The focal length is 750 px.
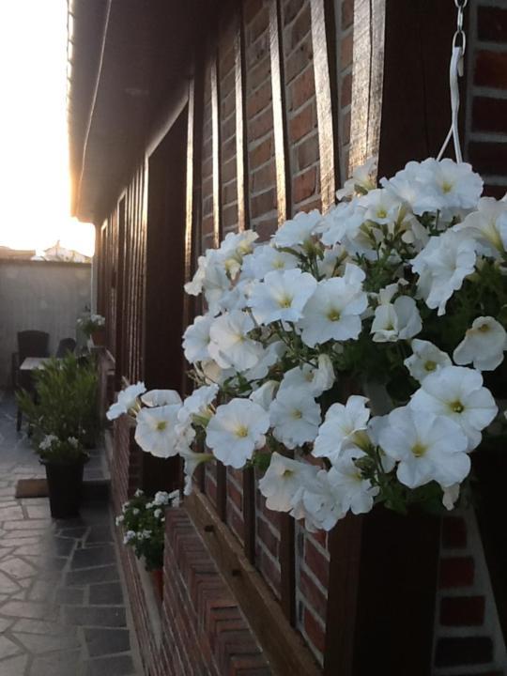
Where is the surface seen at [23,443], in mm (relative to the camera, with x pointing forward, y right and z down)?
(9422, -2894, 1326)

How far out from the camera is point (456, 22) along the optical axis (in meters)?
1.38

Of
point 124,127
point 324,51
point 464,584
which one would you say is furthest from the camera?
point 124,127

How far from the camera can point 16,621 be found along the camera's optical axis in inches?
181

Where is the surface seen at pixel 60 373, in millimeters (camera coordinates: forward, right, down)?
(7559, -1943, 355)

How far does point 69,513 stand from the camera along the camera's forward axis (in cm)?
664

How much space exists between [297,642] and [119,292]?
20.0 ft

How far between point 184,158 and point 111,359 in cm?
473

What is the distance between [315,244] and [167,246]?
401cm

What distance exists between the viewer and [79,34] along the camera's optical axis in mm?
3283

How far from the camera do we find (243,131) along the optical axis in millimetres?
2445

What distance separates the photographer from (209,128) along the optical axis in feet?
10.3

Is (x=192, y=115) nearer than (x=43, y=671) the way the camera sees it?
Yes

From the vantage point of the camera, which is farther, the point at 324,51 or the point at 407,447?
the point at 324,51

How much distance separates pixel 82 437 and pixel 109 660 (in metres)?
3.14

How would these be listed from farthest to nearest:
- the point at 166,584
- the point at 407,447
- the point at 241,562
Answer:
the point at 166,584
the point at 241,562
the point at 407,447

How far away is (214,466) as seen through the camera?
2.88 metres

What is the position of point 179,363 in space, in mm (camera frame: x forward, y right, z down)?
(5027, -494, 173)

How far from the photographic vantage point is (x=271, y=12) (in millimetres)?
2150

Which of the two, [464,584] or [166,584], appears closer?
[464,584]

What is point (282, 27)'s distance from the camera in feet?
6.86

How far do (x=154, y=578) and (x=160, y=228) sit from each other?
2264mm

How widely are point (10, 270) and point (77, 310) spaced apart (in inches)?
61.0
